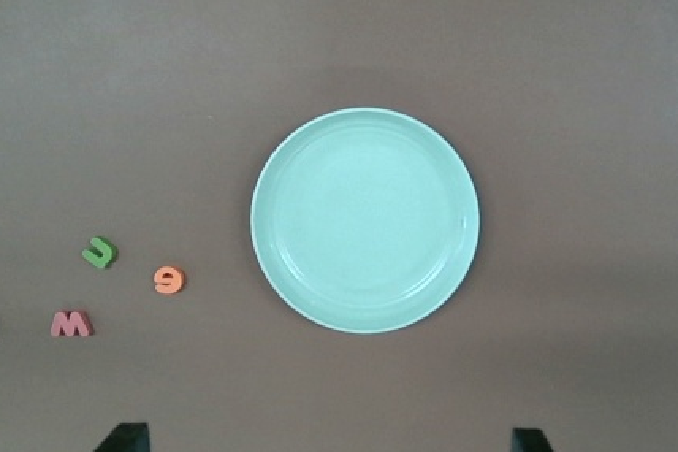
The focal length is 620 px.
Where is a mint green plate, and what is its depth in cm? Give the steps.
Location: (366, 219)
Edge pixels: (285, 140), (445, 301)
Size in the image = sqrt((445 - 285)^2 + (301 - 140)^2) = 227 px
Actual size ≈ 19.9 cm
Depth = focal length * actual size / size in the image = 620 * 19.9 / 227 = 54.4 cm
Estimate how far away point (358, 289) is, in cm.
56.3
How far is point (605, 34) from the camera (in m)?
0.533
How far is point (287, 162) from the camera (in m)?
0.537
